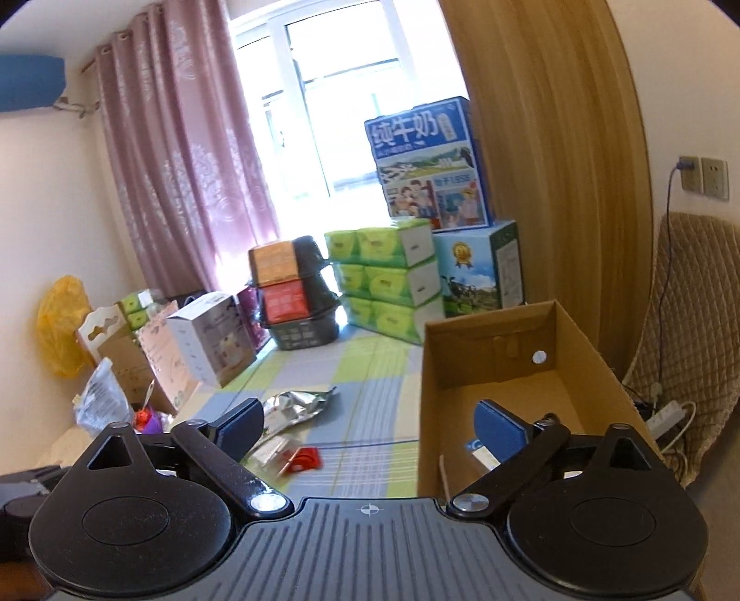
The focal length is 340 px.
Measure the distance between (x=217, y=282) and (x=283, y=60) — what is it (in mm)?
1287

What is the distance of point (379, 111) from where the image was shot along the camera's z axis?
1566 mm

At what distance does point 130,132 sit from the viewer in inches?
56.27

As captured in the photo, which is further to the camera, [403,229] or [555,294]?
[555,294]

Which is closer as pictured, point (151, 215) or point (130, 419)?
point (130, 419)

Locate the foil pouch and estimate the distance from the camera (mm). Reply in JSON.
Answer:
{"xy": [299, 405], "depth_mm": 575}

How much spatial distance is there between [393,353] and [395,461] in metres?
0.295

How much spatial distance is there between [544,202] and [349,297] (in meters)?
0.538

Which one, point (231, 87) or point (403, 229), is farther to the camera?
point (231, 87)

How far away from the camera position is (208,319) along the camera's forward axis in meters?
0.708

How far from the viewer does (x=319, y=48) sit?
4.706ft

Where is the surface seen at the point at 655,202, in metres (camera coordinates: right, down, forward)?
(0.788, -0.325, 0.666)

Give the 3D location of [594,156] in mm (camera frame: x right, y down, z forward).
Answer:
(565, -411, 662)

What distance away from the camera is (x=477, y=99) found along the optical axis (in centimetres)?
64.8

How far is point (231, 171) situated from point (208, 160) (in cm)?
15.4

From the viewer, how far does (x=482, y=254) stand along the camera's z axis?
64.5 centimetres

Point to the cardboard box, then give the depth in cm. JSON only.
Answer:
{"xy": [456, 398], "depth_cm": 53.8}

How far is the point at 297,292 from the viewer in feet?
2.519

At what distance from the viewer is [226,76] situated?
4.309 ft
